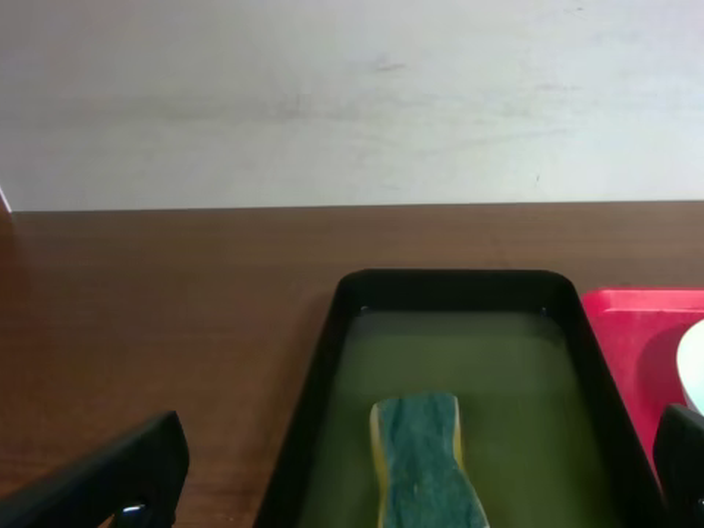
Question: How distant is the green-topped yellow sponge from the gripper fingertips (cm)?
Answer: 16.1 centimeters in a straight line.

